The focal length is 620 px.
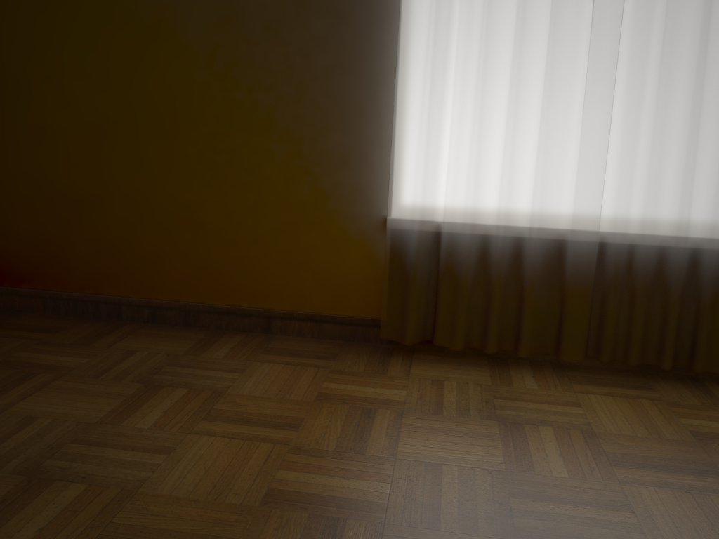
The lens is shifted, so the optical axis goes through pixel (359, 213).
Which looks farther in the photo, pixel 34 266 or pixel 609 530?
pixel 34 266

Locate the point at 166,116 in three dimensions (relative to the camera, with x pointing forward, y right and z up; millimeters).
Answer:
(2330, -724, 367)

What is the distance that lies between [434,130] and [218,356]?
3.49 ft

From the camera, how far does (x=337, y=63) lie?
7.26 feet

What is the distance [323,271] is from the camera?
2.31 meters

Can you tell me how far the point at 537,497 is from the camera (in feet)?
4.44

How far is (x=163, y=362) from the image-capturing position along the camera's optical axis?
204 cm

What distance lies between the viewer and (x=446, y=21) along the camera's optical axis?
6.78 feet

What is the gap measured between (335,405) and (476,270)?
700mm

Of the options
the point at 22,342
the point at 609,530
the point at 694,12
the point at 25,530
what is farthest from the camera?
the point at 22,342

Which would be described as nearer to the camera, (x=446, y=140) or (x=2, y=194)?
(x=446, y=140)

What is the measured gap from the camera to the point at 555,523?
1263 millimetres

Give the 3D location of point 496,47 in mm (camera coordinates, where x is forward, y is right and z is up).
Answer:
(2057, 455, 552)

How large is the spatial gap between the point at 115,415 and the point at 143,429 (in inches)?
4.8

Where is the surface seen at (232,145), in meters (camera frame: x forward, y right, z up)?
(2.31, -0.47, 0.25)

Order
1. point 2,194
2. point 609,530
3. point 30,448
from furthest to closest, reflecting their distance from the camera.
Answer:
point 2,194 → point 30,448 → point 609,530

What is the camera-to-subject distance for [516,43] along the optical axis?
2009 mm

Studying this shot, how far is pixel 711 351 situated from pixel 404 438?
3.76ft

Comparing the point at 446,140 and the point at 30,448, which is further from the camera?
the point at 446,140

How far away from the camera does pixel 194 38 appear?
2278mm

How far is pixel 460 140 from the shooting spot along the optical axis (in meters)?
2.09

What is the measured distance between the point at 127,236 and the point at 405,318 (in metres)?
1.12

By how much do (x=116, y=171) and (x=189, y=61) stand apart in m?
0.51
